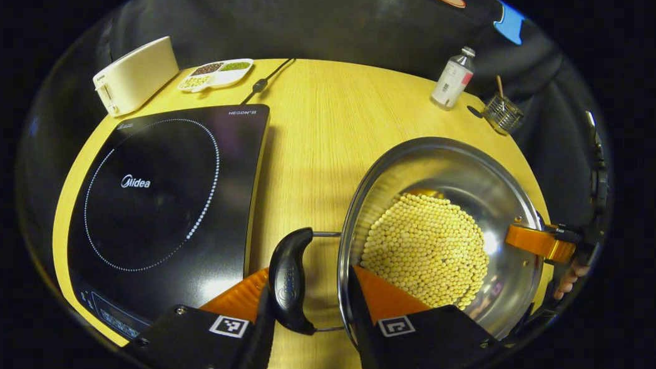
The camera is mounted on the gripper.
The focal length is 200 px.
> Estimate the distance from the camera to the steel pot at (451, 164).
~19.5 cm
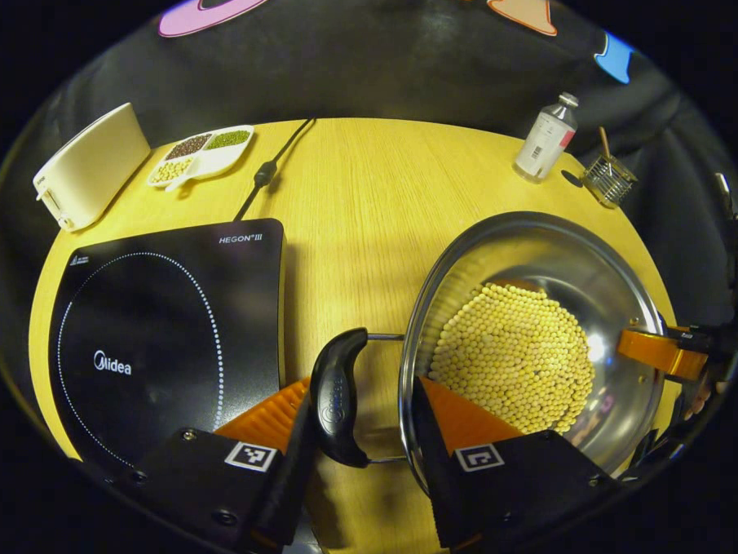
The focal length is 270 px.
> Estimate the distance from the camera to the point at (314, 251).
~22.2 cm
